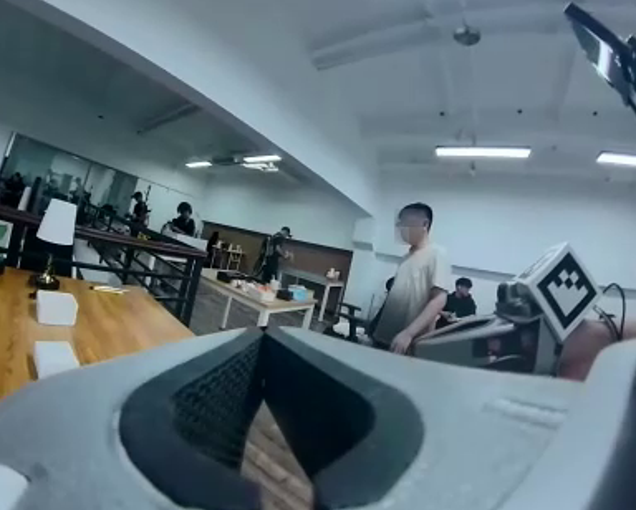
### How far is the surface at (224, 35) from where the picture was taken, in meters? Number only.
1.460

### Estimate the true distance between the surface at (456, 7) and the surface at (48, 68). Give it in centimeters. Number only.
655.4

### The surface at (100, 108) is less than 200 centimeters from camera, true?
No.

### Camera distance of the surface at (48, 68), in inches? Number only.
85.6

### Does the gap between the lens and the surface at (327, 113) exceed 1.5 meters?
Yes.

